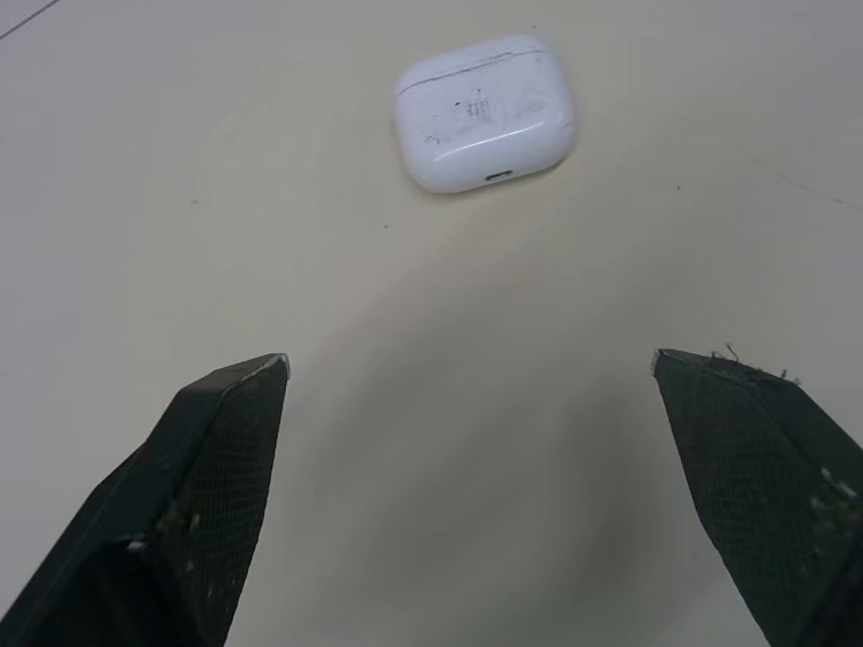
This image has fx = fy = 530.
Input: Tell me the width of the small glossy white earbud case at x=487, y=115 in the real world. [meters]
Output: 0.049 meters.
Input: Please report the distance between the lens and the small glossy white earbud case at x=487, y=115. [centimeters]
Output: 14.3 centimeters.
